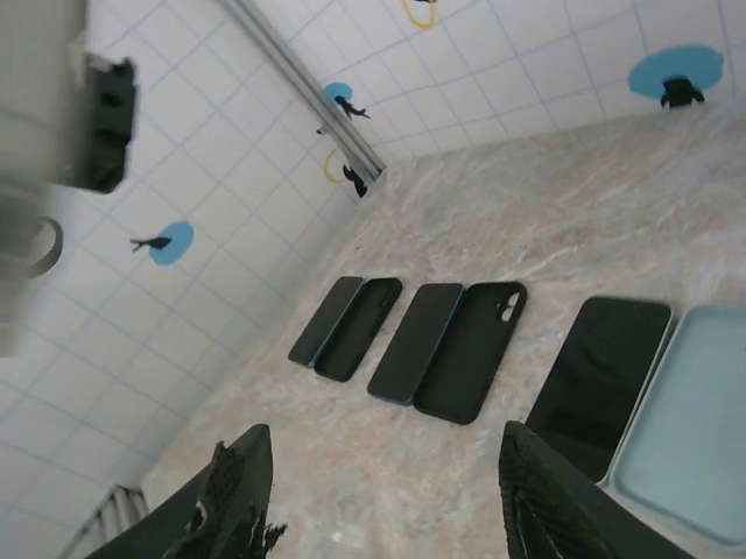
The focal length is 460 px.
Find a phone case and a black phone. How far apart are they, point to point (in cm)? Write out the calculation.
Phone case: pixel (451, 393), depth ≈ 41.9 cm
Black phone: pixel (597, 381), depth ≈ 33.1 cm
Offset across the image ≈ 9.7 cm
Depth offset = 41.9 − 33.1 = 8.8 cm
Distance = √(offset across the image² + depth offset²) = √(9.7² + 8.8²) = 13.1 cm
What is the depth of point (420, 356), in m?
0.47
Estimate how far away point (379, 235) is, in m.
0.72
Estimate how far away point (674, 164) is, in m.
0.43
